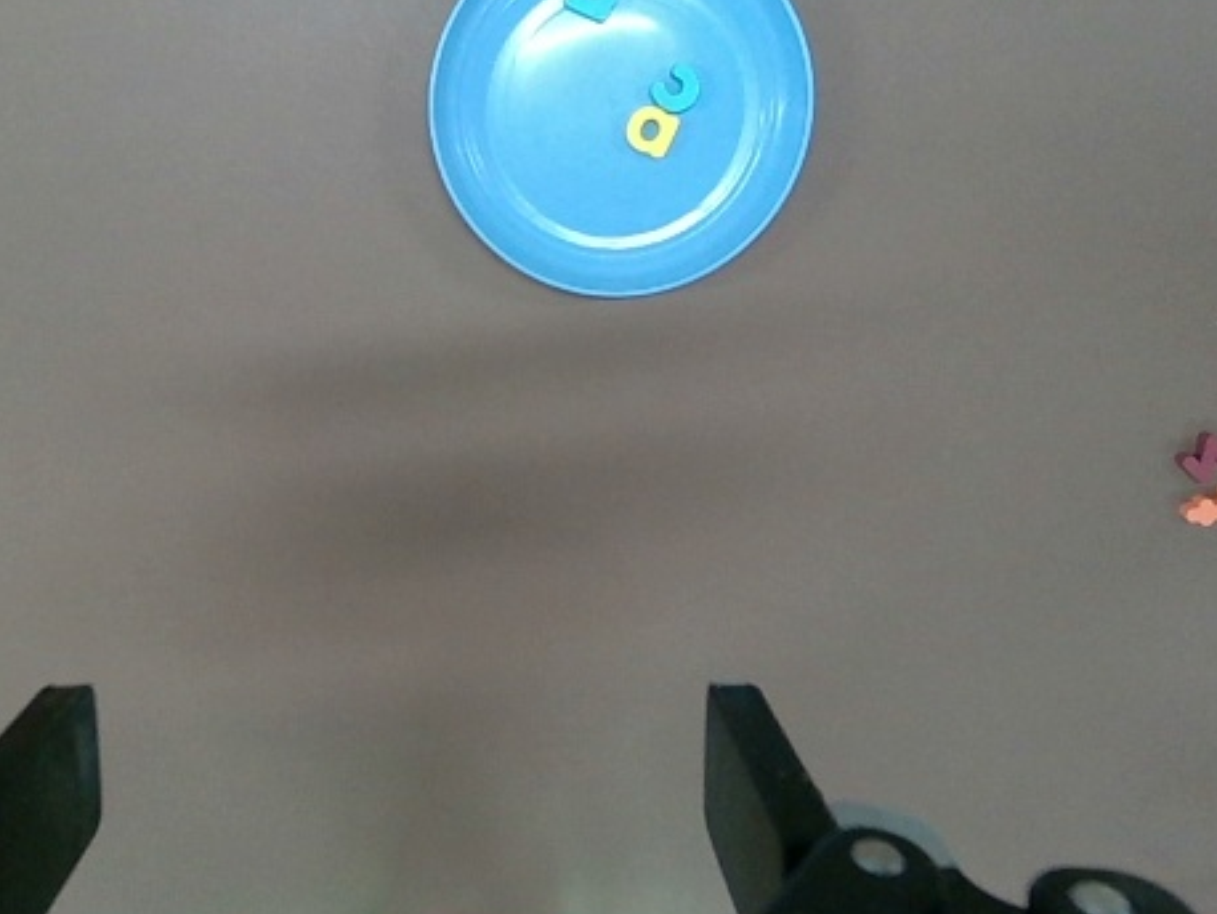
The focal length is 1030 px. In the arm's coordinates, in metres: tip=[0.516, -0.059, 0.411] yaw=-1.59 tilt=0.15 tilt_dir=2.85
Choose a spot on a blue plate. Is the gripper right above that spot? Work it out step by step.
Blue plate: at (543, 174)
Going straight down, the gripper lands at: (481, 256)
Error right in the picture ~ 0.033 m
Error up in the picture ~ 0.045 m
Picture right, in the arm's axes = (cos(yaw), sin(yaw)) = (cos(-1.59), sin(-1.59)) = (-0.019, -1.000)
Picture up, in the arm's axes = (-sin(yaw), cos(yaw)) = (1.000, -0.019)
Move = error right * picture right + error up * picture up = 0.033 * (-0.019, -1.000) + 0.045 * (1.000, -0.019) = (0.044, -0.034) m
Target = tip + move = (0.516, -0.059) + (0.044, -0.034) = (0.560, -0.093) m
Distance to move = sqrt(0.044**2 + (-0.034)**2) = 0.056 m
Lined up (within 0.02 m)? 0.056 >= 0.02, so no
